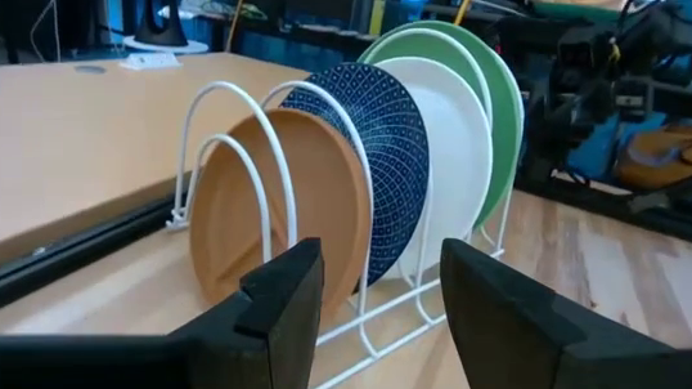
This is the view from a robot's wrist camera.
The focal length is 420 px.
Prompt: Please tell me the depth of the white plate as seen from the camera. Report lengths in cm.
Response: ~39.5 cm.

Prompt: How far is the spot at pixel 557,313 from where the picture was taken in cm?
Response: ~6.6 cm.

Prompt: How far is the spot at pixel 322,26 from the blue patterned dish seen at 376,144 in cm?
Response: ~240.5 cm.

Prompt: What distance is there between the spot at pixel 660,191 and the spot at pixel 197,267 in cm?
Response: ~76.5 cm.

